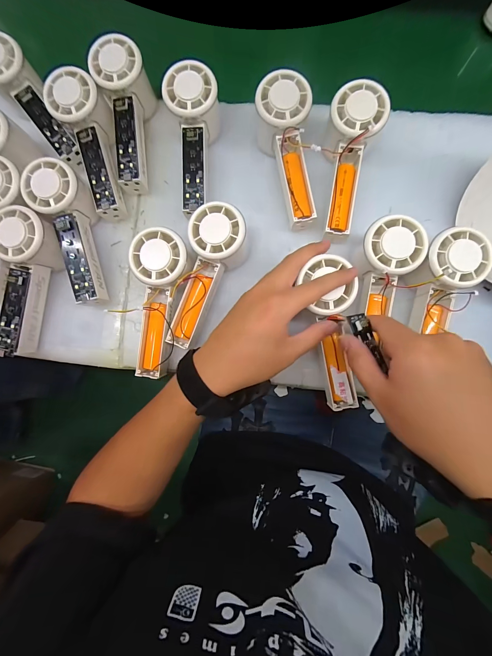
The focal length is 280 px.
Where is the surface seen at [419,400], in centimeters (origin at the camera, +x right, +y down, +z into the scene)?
(11.6, 4.9, 18.6)

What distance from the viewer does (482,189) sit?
0.29m

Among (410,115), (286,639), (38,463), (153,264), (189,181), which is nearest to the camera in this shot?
(286,639)

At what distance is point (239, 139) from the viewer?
346 mm

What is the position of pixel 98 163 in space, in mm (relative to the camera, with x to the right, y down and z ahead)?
(-164, -183, 309)

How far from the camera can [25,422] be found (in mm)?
1039

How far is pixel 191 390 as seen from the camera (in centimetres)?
24.0

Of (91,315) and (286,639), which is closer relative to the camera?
(286,639)

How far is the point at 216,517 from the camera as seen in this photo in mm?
303

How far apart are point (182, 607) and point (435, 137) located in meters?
0.54

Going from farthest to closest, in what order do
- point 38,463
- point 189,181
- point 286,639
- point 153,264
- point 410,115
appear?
point 38,463, point 410,115, point 189,181, point 153,264, point 286,639

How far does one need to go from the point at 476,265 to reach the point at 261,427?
0.35 meters

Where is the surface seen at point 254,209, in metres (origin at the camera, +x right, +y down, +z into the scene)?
(0.010, -0.143, 0.335)

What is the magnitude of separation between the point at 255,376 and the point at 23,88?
0.42m

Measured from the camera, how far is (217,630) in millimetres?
190

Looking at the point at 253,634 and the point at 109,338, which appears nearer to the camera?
the point at 253,634

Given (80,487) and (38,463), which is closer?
(80,487)

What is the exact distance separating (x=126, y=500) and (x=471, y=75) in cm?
71.8

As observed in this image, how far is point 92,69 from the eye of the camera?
30.0cm

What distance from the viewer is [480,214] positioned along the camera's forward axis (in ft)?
0.96

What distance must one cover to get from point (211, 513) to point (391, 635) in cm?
18.0

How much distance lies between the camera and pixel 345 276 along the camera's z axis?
0.806 feet

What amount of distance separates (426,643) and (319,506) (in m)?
0.13
